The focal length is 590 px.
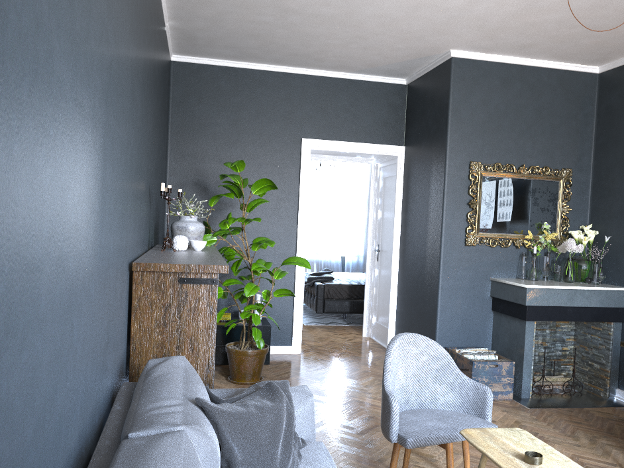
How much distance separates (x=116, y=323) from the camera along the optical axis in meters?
2.42

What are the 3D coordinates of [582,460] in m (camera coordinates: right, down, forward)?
(1.69, 1.41, 3.63)

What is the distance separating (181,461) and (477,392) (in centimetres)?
206

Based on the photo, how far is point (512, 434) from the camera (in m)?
2.46

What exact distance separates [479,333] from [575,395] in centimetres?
95

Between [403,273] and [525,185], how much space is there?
1.56 metres

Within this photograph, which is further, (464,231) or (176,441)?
(464,231)

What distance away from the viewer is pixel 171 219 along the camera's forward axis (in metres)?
5.97

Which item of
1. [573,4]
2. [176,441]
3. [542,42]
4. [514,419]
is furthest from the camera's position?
[542,42]

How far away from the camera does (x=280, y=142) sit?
242 inches

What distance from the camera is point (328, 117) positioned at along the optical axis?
625 centimetres

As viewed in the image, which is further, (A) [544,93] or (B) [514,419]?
(A) [544,93]

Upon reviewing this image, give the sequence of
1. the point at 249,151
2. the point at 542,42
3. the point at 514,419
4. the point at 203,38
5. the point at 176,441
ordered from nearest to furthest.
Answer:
the point at 176,441
the point at 514,419
the point at 542,42
the point at 203,38
the point at 249,151

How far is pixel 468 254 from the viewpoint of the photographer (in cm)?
539

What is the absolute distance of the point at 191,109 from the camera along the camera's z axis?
235 inches

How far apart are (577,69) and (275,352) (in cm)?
406

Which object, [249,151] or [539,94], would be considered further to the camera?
[249,151]

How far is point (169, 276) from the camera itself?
2849 mm

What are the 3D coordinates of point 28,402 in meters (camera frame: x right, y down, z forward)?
(-0.55, 0.32, 1.13)

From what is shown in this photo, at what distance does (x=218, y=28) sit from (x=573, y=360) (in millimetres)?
4447

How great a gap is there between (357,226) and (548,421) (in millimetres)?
6945

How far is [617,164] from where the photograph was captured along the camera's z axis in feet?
17.3

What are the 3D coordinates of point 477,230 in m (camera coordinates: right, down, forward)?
(1.52, -0.03, 5.36)
